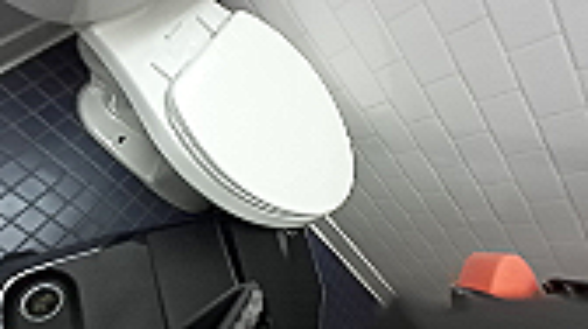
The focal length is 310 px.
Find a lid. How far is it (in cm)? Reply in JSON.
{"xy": [264, 113], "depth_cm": 61.6}
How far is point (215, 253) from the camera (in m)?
0.77
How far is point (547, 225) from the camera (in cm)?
77.4
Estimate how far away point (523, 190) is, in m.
0.74
